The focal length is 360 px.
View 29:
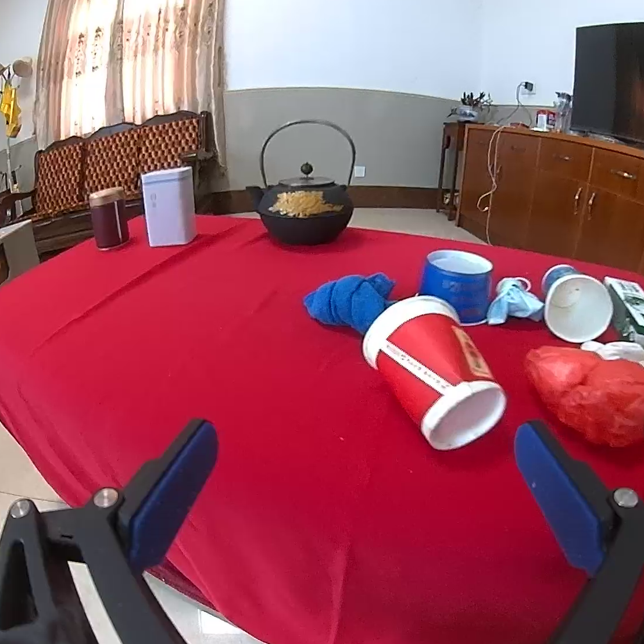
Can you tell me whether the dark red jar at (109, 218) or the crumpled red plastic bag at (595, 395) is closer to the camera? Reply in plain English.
Comparing the dark red jar at (109, 218) and the crumpled red plastic bag at (595, 395), the smaller distance from the camera belongs to the crumpled red plastic bag.
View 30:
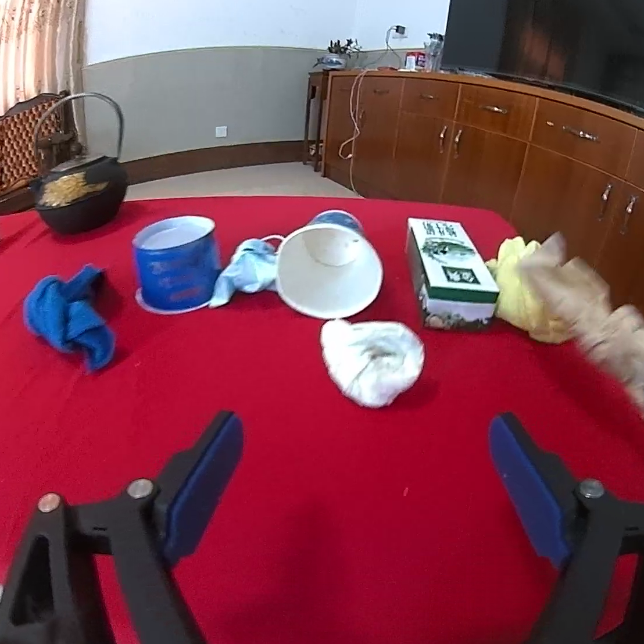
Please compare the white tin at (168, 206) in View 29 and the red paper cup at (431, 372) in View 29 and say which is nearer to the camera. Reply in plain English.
Between the white tin at (168, 206) in View 29 and the red paper cup at (431, 372) in View 29, the one that comes first in depth is the red paper cup.
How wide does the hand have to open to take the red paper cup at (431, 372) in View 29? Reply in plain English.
Measured across, the red paper cup at (431, 372) in View 29 comes to 57 mm.
